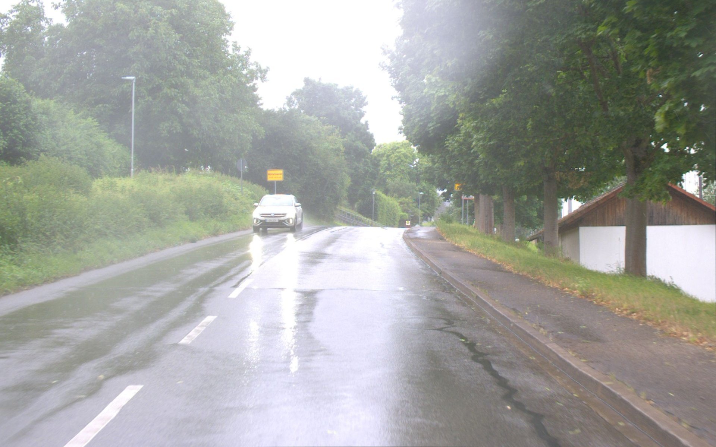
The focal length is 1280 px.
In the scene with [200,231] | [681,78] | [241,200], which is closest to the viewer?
[681,78]

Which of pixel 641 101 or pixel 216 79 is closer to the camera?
pixel 641 101

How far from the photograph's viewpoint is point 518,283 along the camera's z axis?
2166 cm

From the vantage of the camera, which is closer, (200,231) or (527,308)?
(527,308)

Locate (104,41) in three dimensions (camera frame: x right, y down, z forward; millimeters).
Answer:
(-13945, -9807, 70993)

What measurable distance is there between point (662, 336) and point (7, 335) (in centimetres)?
1354

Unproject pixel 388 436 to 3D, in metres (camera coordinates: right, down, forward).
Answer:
(0.21, 1.38, 8.15)

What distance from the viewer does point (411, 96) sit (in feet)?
173

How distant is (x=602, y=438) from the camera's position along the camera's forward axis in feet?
27.7

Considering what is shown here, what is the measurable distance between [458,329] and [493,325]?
0.67 meters

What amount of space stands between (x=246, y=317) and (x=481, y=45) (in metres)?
9.73

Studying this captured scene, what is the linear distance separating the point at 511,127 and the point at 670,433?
2012 cm

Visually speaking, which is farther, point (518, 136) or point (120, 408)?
point (518, 136)

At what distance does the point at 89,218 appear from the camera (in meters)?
29.1

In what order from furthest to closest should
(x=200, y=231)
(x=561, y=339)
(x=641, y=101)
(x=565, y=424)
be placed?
(x=200, y=231), (x=641, y=101), (x=561, y=339), (x=565, y=424)

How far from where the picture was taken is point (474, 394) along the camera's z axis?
10018 mm

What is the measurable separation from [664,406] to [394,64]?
149ft

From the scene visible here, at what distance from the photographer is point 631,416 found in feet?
29.7

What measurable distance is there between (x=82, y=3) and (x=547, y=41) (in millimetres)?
50531

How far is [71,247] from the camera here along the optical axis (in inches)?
1021

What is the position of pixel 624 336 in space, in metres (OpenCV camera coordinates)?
(2.80, 1.22, 13.35)

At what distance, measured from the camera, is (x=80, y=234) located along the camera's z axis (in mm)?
28749

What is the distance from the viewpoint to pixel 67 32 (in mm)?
72215
